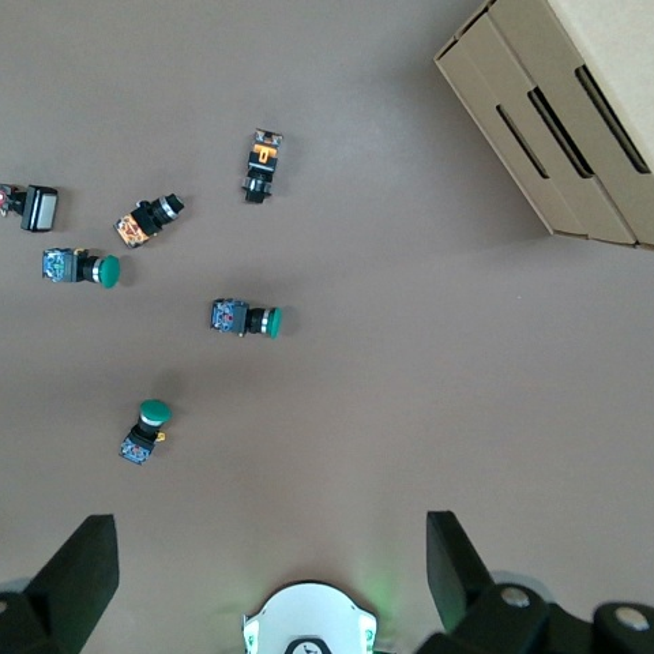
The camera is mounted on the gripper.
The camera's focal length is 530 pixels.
Q: How far should the end effector advance along its axis to be level with the cardboard box located at (630, 111)?
A: around 0.203 meters
Q: What direction, left or right, puts the gripper in line with the cardboard box located at (630, 111)?
A: right
Q: What vertical offset, in the gripper frame, lies between the cardboard box located at (630, 111) and the gripper's approach axis?
A: up 0.182 meters
